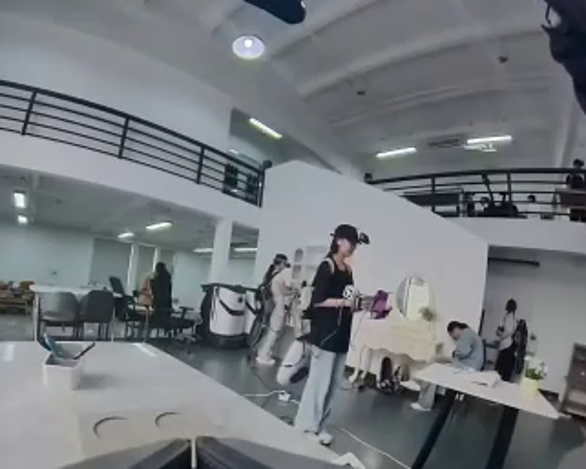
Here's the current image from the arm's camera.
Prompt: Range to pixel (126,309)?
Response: 300 cm

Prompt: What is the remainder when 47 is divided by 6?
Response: The remainder is 5.

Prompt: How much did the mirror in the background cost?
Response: Can't tell from the photo

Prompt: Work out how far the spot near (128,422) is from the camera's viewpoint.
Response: 32 cm

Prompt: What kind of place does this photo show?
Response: A large indoor room with a railed upper level

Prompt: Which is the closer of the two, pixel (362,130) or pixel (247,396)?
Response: Pixel (247,396)

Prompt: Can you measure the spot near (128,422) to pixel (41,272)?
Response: 706 cm

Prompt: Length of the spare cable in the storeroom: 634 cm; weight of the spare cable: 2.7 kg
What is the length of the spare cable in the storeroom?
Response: 634 cm

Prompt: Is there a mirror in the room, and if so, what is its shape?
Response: Yes, it's oval

